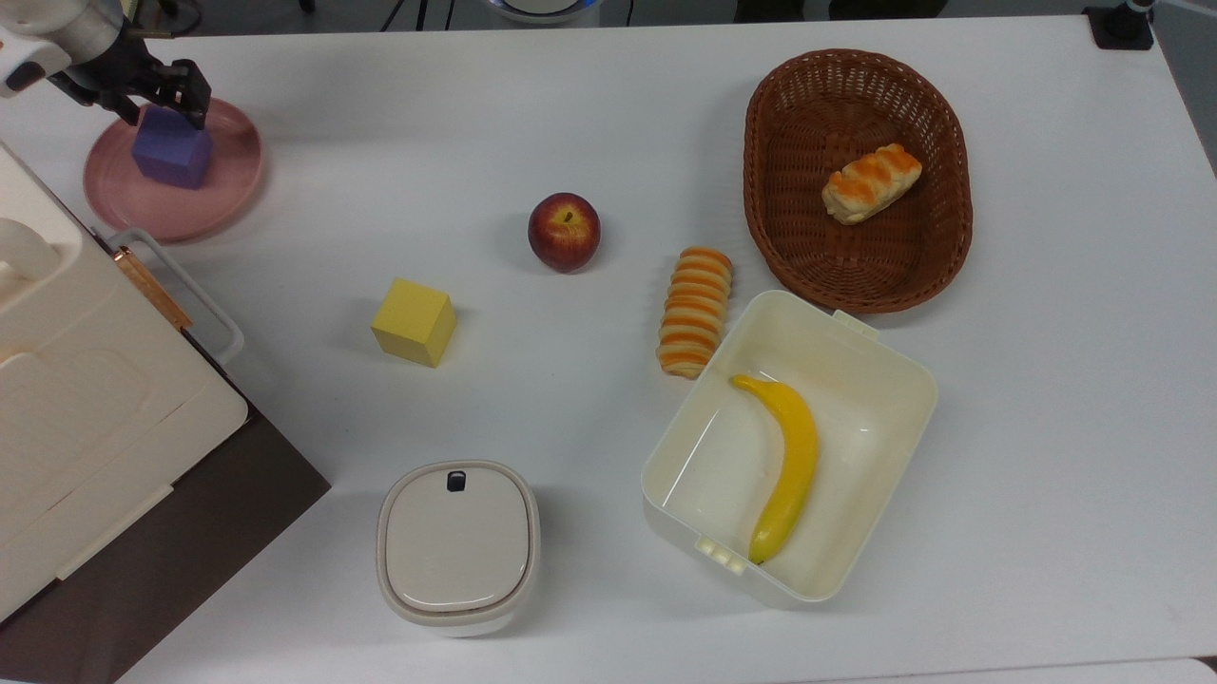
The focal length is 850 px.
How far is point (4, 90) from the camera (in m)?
0.71
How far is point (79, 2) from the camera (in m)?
0.69
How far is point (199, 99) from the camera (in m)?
0.84
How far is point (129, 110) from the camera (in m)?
0.90
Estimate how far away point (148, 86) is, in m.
0.83
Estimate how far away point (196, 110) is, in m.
0.88
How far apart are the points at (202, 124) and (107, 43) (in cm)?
17.7
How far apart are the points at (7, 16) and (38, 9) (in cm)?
2.6
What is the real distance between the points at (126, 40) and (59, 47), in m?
0.07
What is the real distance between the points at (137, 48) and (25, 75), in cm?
9.9
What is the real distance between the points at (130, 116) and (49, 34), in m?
0.22
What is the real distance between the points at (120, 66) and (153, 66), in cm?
4.7
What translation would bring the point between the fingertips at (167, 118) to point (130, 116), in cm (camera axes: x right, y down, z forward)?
-3.3, 0.1, -1.1
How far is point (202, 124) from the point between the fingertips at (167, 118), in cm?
4.0
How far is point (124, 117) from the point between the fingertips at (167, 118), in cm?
4.1
